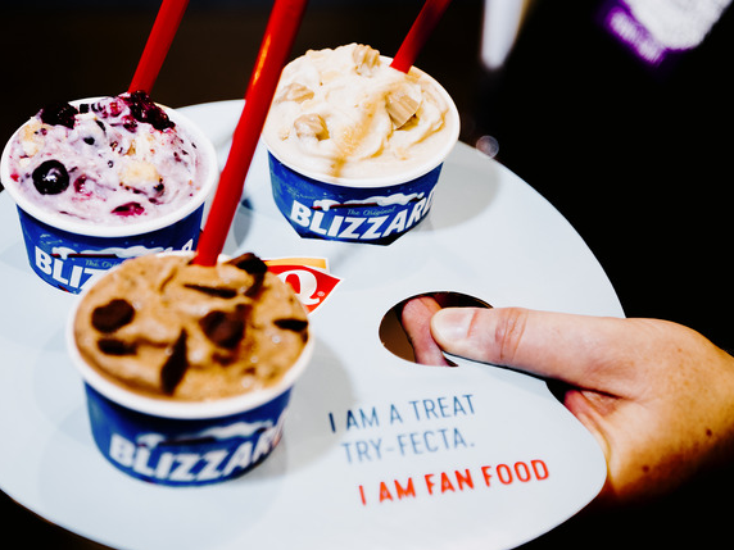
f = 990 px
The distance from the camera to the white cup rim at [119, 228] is 16 in.
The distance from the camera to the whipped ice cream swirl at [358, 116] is 17 in.
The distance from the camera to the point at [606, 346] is 16 in.
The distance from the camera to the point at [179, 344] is 13 in.
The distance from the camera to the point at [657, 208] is 23 in.
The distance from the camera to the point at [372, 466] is 15 in.
